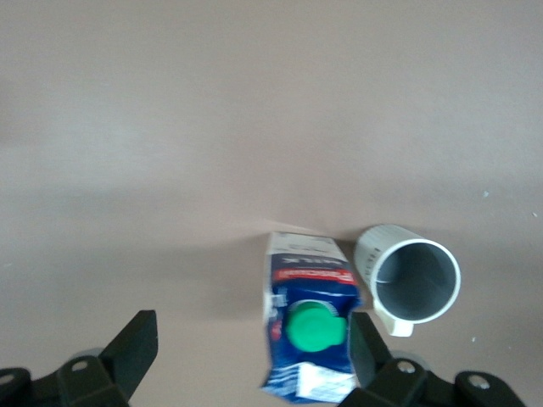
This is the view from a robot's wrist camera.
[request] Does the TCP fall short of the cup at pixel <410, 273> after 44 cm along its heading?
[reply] No.
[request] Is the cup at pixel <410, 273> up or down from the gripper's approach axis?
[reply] Down.
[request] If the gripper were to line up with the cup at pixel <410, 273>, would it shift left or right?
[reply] right
